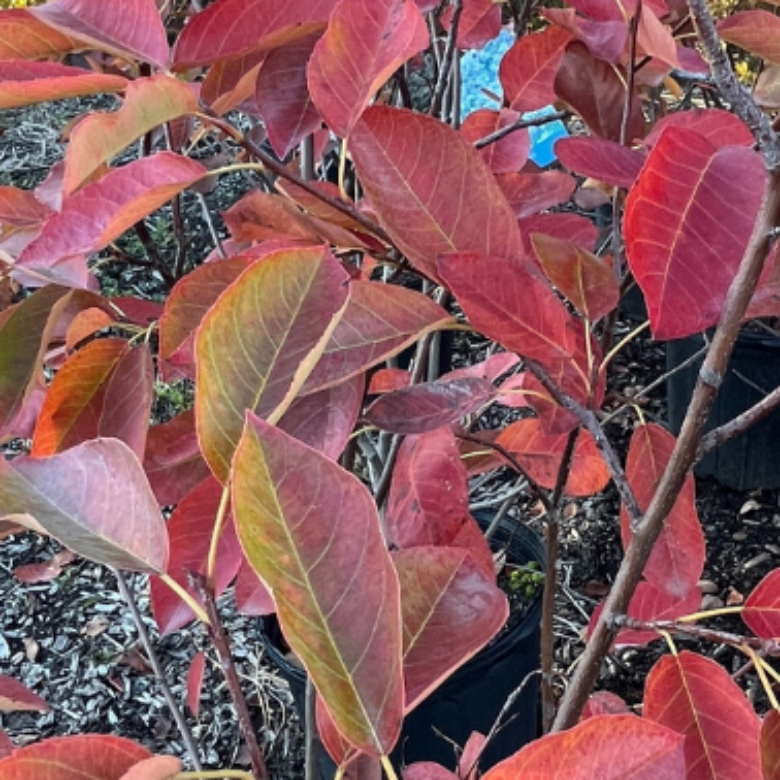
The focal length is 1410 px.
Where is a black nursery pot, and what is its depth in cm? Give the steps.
Position in the image: (473, 681)
Endpoints: (395, 764), (543, 541)
Apparent size = sqrt((543 - 395)^2 + (764 - 541)^2) = 268 px
True size ≈ 16.6 cm
Depth = focal length * true size / apparent size = 1410 * 16.6 / 268 = 87.3 cm
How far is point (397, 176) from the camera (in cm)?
38.0
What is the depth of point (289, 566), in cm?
32.0
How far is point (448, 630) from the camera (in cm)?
38.7
